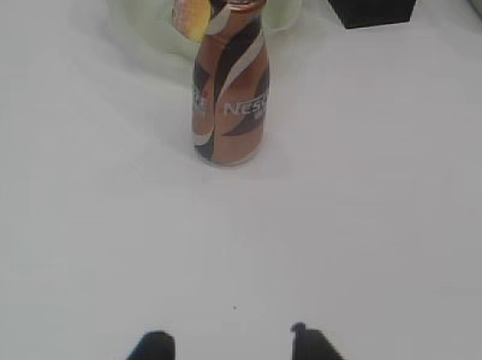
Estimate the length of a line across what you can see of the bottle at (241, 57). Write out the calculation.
Real size: about 4.9 cm
Edge pixels: (198, 56), (267, 58)
Size in pixels = sqrt((267 - 198)^2 + (58 - 56)^2) = 69 px
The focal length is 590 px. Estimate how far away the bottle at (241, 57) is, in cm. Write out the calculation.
Depth = focal length * real size / size in pixels = 590 * 4.9 / 69 = 41.9 cm
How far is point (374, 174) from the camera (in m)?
0.48
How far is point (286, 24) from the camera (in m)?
0.53
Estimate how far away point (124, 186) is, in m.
0.46
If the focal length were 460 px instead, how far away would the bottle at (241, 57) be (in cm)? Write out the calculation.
Depth = focal length * real size / size in pixels = 460 * 4.9 / 69 = 32.7 cm
